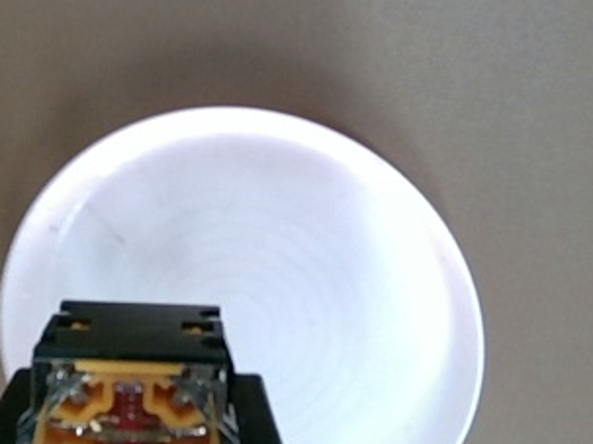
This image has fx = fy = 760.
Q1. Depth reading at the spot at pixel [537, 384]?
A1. Approximately 312 millimetres.

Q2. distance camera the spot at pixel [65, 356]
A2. Approximately 135 millimetres.

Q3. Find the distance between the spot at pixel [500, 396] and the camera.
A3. Approximately 314 millimetres.

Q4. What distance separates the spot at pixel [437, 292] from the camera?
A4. Approximately 294 millimetres.

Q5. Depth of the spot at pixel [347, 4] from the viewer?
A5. Approximately 273 millimetres.

